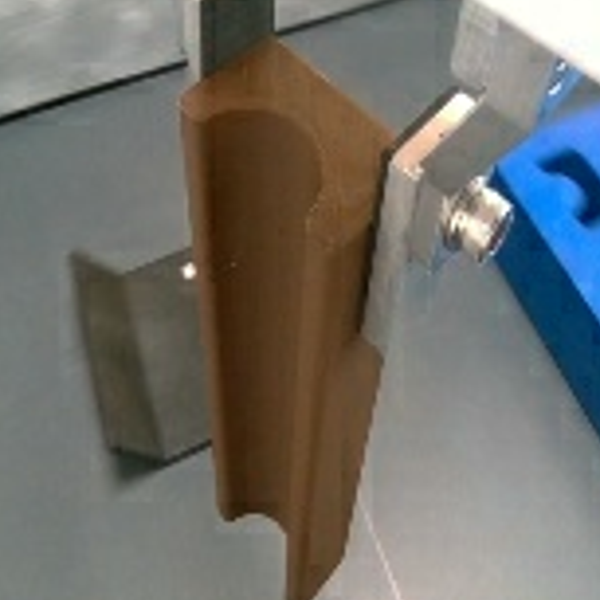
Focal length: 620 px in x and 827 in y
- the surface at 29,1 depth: 51.8 centimetres.
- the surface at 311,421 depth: 14.9 centimetres.
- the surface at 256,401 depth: 20.7 centimetres.
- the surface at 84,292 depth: 38.6 centimetres.
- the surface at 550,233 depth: 39.1 centimetres.
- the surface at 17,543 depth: 34.1 centimetres.
